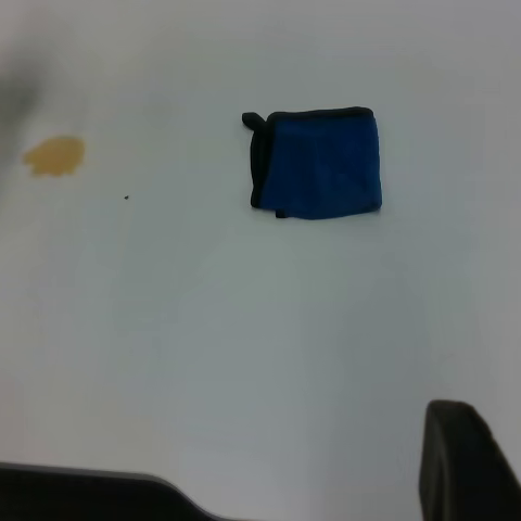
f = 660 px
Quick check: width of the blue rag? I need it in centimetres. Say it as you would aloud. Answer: Eleven centimetres.
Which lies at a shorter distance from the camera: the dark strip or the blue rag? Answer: The dark strip.
